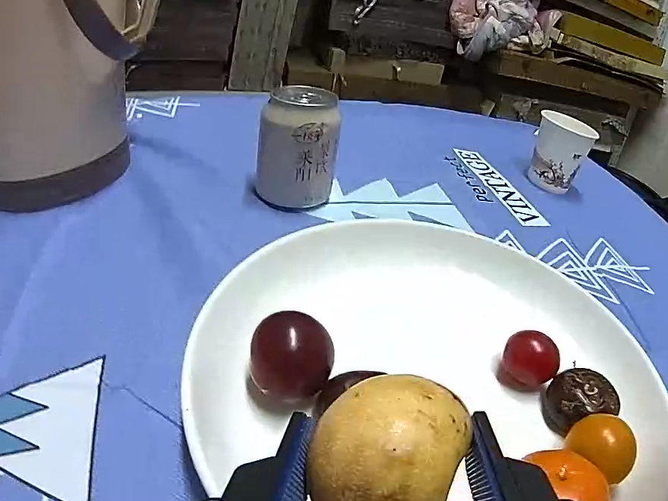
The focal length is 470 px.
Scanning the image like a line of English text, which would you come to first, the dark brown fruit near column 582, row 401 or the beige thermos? the beige thermos
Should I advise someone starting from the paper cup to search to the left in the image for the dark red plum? yes
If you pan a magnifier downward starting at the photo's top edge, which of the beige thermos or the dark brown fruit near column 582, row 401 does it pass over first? the beige thermos
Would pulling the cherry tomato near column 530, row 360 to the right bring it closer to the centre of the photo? no
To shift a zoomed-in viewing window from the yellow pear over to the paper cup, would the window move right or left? right
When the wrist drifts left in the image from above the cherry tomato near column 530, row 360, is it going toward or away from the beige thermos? toward
